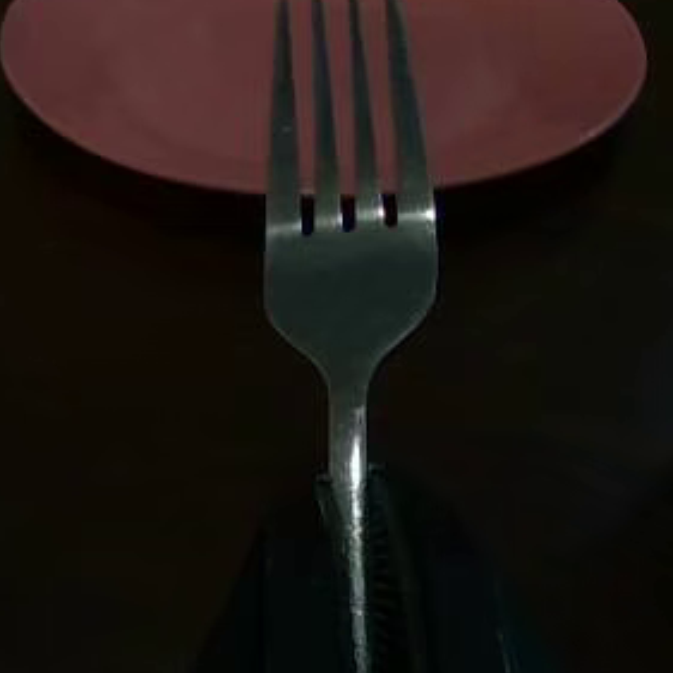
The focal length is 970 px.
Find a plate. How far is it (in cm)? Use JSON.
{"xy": [135, 44], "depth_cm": 34.7}
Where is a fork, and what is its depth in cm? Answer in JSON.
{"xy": [348, 288], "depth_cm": 12.0}
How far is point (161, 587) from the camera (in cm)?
18.4
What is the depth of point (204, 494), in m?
0.200
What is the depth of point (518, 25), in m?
0.346
